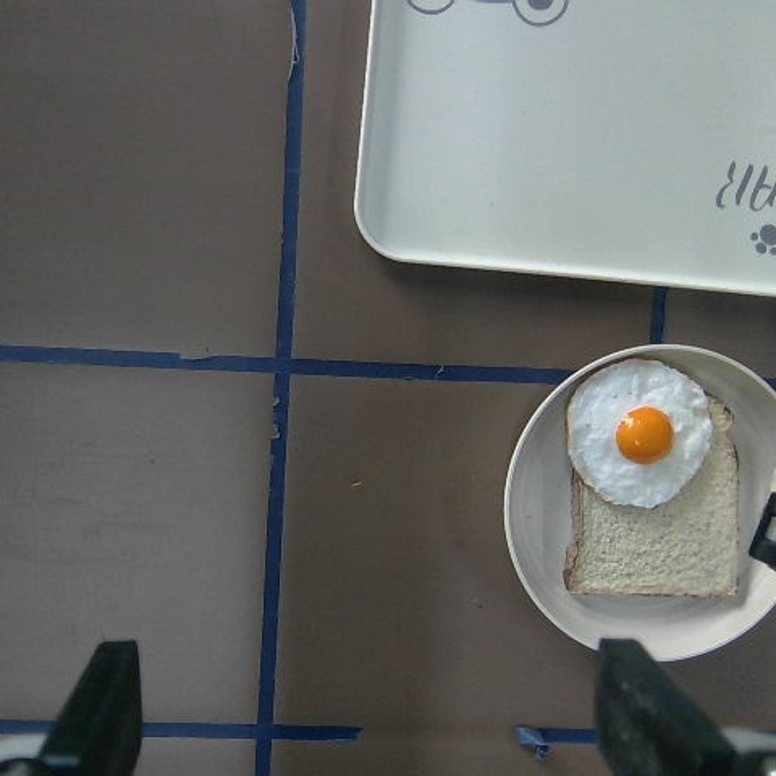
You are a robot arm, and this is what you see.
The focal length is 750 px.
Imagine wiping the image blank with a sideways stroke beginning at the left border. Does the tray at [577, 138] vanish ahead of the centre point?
No.
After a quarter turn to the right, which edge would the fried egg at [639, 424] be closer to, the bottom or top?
Bottom.
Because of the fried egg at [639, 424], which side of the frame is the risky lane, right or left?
Right.
